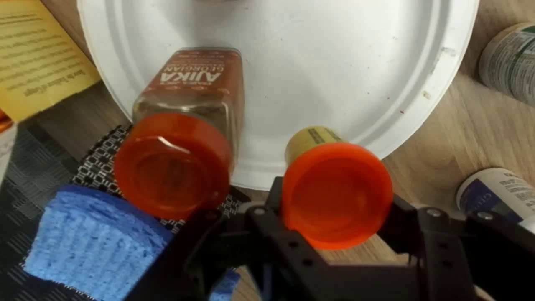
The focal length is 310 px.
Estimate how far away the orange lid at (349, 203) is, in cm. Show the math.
Real span ≈ 5.1 cm
Opposite edges: (287, 169), (383, 222)
Apparent span = √((383 − 287)² + (222 − 169)²) = 110 px
Distance from the camera = focal length × real span / apparent span = 310 × 5.1 / 110 = 14.4 cm
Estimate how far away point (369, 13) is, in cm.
18.5
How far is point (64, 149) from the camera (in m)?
0.235
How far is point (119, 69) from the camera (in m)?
0.190
